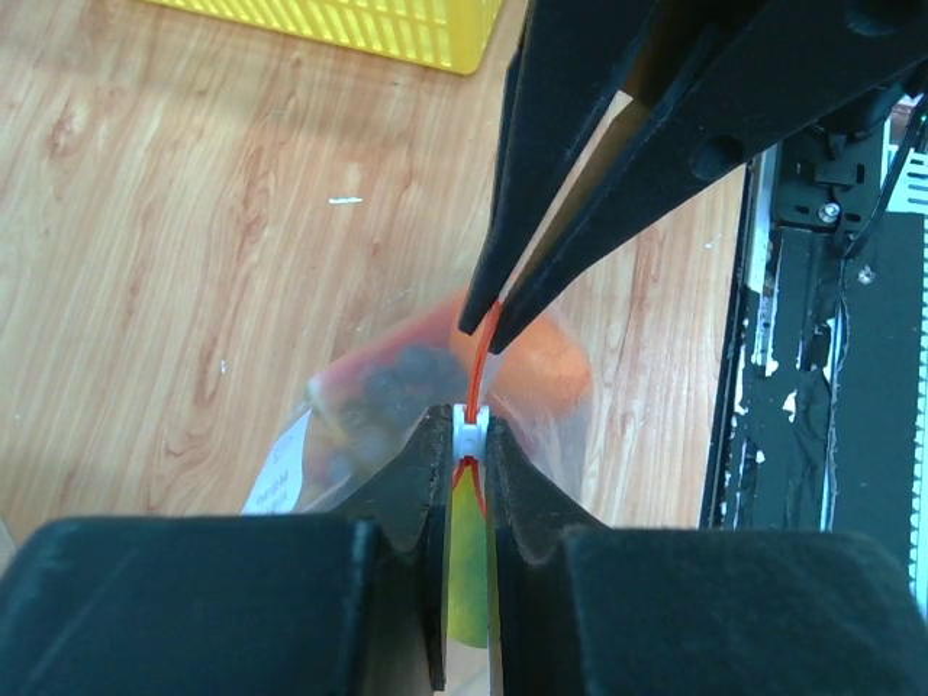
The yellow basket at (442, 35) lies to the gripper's left.
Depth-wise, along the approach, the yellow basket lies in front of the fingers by 343 mm.
